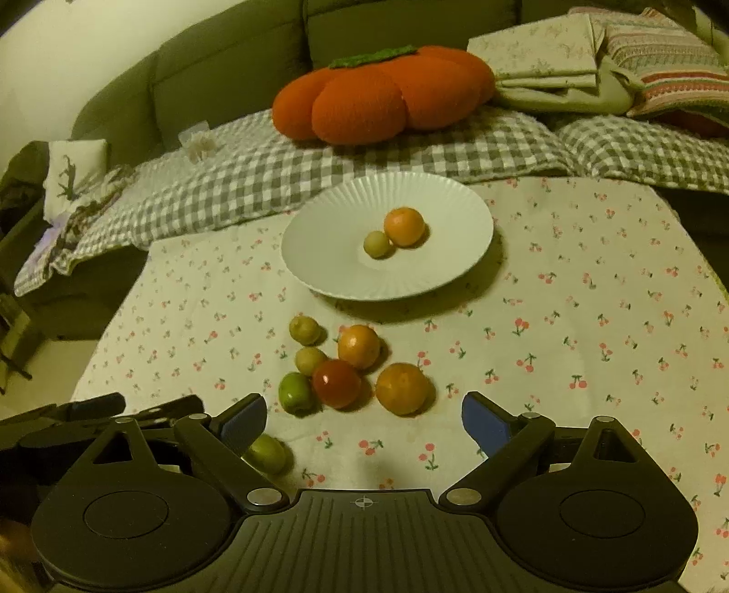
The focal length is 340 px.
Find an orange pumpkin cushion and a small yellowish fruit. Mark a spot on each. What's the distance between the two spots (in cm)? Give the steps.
Orange pumpkin cushion: pixel (383, 96), depth ≈ 35.7 cm
Small yellowish fruit: pixel (377, 244), depth ≈ 33.0 cm
Gap across the image ≈ 20.0 cm
Depth gap = 35.7 − 33.0 = 2.7 cm
Total distance = √(gap across the image² + depth gap²) = √(20.0² + 2.7²) = 20.2 cm
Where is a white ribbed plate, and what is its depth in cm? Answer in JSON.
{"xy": [319, 256], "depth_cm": 33.0}
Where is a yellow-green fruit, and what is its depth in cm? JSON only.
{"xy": [267, 454], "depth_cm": 21.2}
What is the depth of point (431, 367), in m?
0.250
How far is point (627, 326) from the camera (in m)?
0.222
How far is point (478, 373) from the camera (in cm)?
23.5
